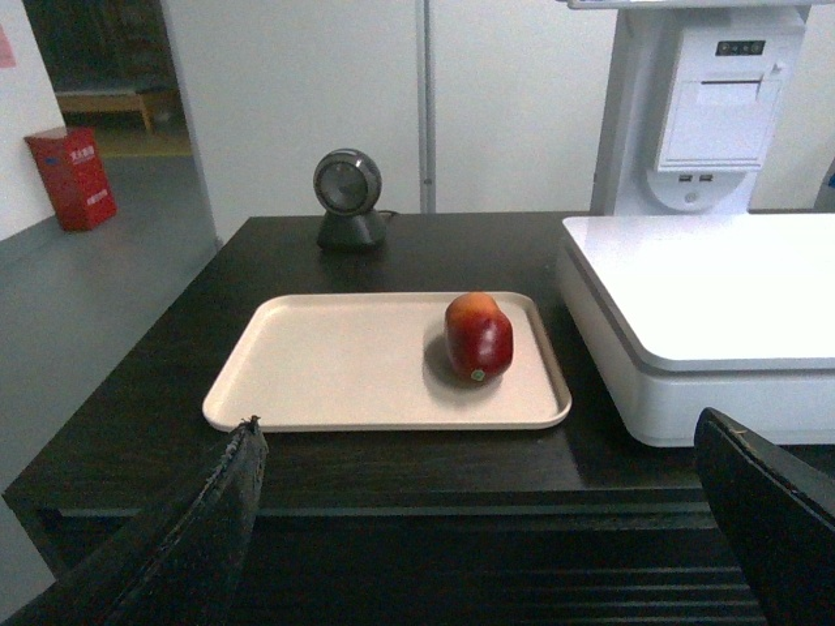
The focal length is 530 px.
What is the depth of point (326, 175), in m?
0.712
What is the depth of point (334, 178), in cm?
71.4
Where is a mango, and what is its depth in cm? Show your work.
Position in the image: (480, 335)
Endpoints: (446, 342), (513, 332)
Apparent size = √((513 − 446)² + (342 − 332)²) = 68 px
Physical size ≈ 5.9 cm
Depth = focal length × physical size / apparent size = 530 × 5.9 / 68 = 46.0 cm
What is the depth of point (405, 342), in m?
0.528
